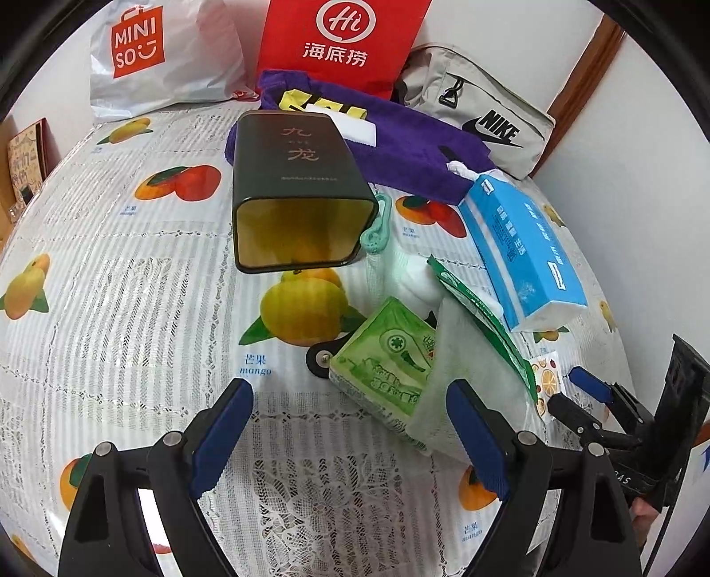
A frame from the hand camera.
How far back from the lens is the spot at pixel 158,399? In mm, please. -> Maybe 112 mm.
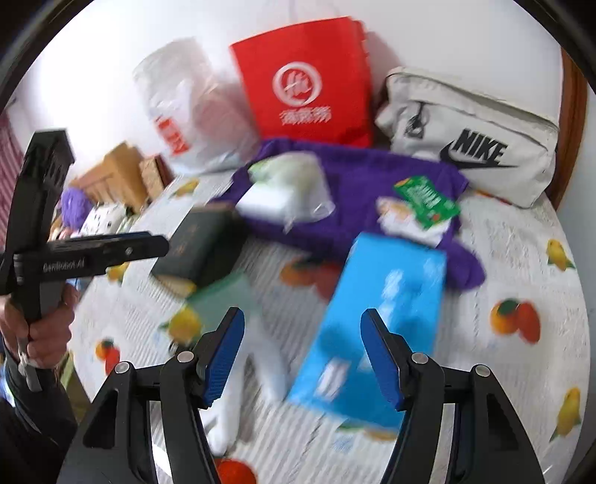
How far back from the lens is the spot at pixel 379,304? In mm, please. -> Maybe 160 mm.
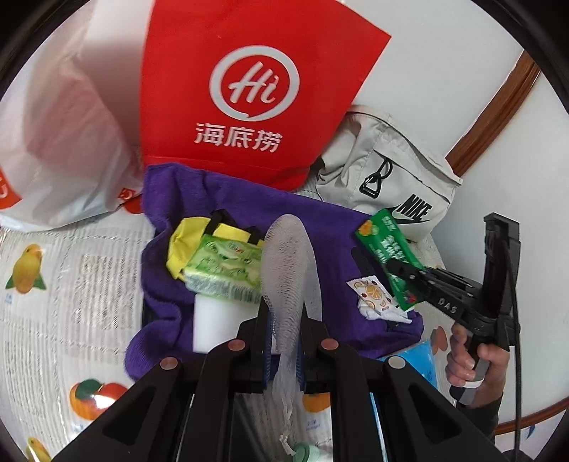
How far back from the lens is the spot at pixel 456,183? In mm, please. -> Maybe 344 mm.
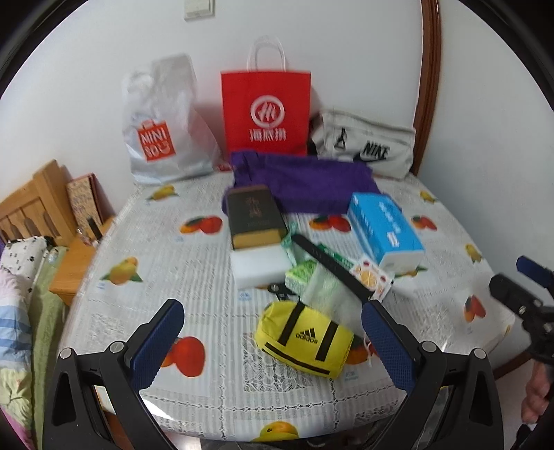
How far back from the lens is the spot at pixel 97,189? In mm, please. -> Maybe 616 mm.
